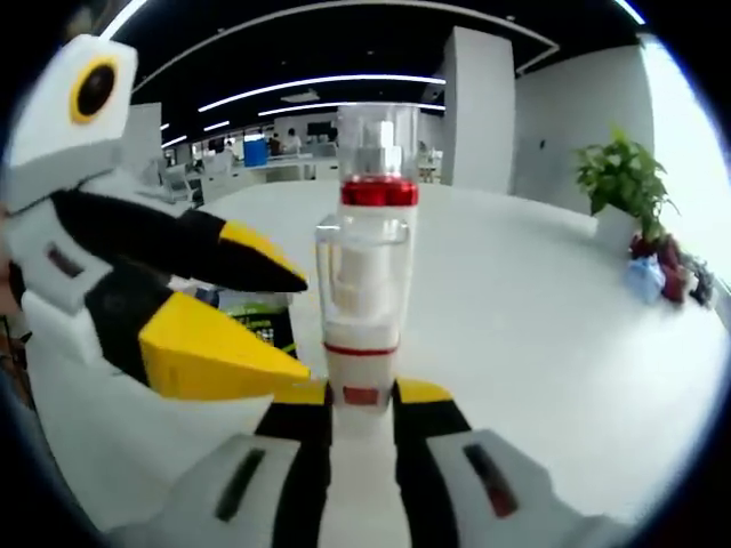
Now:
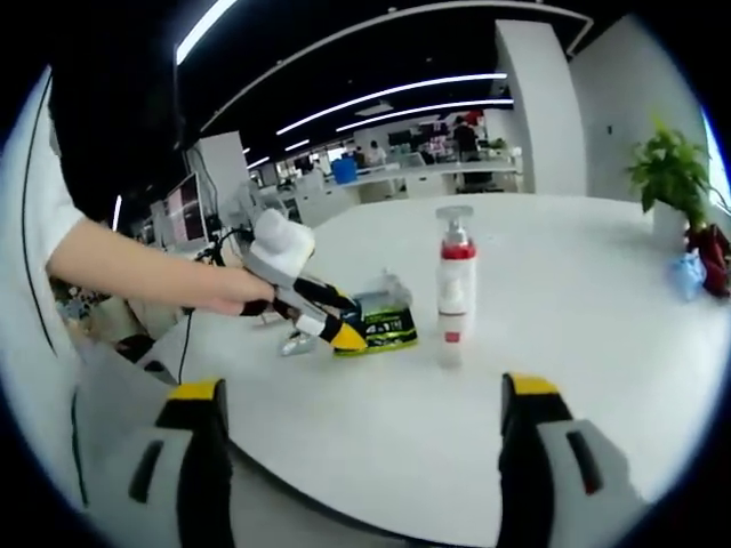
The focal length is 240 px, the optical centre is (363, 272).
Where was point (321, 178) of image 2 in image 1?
[230, 160]
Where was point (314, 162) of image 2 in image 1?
[227, 144]
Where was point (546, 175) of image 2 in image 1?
[466, 178]
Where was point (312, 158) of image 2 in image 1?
[227, 140]
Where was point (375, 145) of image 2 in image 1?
[292, 133]
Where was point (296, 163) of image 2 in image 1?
[210, 144]
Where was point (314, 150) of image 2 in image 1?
[232, 133]
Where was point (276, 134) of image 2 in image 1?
[198, 111]
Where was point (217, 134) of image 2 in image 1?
[140, 103]
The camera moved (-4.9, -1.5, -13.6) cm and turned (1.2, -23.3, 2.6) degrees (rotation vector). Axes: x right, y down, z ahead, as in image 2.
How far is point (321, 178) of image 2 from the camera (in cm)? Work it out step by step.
Match in image 1: (230, 160)
Lens distortion: too large to triangulate
Depth by eye ≈ 310.9 cm
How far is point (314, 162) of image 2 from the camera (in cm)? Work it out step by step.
Match in image 1: (227, 144)
Lens distortion: too large to triangulate
Depth by eye ≈ 506.4 cm
